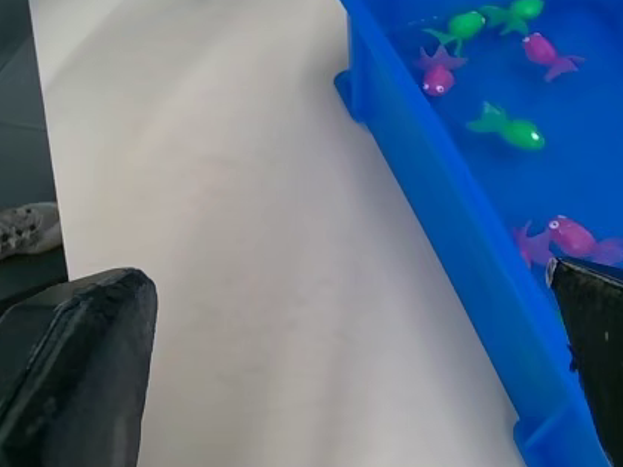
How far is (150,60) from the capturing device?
397 mm

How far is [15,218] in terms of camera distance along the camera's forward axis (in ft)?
3.581

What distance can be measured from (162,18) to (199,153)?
0.423 feet

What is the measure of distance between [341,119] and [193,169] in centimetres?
9.4

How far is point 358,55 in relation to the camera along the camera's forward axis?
31.2 centimetres

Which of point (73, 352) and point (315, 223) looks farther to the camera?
point (315, 223)

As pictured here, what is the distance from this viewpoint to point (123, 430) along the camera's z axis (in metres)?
0.077

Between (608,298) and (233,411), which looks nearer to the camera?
(608,298)

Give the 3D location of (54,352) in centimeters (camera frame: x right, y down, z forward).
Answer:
(-2.8, 1.3, 6.3)

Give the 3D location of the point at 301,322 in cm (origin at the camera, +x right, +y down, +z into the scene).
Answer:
(-0.5, 4.4, 28.8)

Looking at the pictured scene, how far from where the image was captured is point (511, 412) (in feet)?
0.843

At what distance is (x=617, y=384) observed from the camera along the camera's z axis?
77 millimetres

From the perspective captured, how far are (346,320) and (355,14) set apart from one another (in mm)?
152

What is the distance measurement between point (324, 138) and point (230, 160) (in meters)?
0.057

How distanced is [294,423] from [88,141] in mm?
215

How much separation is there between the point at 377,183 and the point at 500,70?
10.5 cm

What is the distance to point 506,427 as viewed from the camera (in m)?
0.254

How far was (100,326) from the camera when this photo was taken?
7.2 cm

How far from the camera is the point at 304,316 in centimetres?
28.9

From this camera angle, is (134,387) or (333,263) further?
(333,263)

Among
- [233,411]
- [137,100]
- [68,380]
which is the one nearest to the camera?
[68,380]

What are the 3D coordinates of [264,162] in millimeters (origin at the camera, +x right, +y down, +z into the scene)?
(-27, -42, 344)

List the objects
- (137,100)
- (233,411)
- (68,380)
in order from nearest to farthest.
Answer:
(68,380) < (233,411) < (137,100)
